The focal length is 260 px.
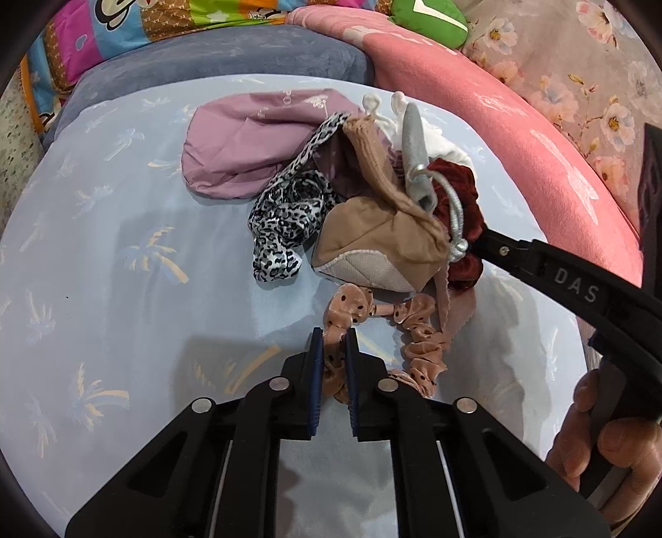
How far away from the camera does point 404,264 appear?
0.407 ft

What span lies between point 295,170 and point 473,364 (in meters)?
0.162

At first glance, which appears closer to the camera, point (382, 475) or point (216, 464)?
point (216, 464)

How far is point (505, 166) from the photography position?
13.20 inches

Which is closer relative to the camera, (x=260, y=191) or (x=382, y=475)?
(x=382, y=475)

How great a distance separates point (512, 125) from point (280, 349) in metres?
0.474

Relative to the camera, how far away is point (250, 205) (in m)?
0.156

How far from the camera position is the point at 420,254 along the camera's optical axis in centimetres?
12.0

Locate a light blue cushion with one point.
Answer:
[103, 289]

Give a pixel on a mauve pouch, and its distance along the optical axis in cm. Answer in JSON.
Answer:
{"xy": [252, 145], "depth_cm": 13.7}

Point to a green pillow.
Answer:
(430, 16)

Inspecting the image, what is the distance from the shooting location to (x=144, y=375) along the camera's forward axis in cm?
9.6

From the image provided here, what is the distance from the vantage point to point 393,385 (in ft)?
0.249

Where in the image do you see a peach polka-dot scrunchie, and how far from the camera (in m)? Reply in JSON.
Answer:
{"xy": [418, 331], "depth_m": 0.137}

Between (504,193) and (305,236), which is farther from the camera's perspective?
(504,193)

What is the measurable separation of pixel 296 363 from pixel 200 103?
0.904 feet

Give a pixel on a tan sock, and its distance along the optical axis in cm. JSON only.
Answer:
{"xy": [384, 236], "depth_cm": 12.0}

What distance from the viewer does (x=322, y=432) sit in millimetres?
107

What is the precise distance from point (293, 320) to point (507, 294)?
16.9 cm

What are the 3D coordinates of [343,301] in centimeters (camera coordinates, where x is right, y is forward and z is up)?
(0.3, 13.3, -1.6)

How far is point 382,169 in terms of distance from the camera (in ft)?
0.360

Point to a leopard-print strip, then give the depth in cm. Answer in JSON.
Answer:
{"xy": [289, 219], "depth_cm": 12.4}

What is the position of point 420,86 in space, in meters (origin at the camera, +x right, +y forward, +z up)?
(0.169, 0.397, 0.374)
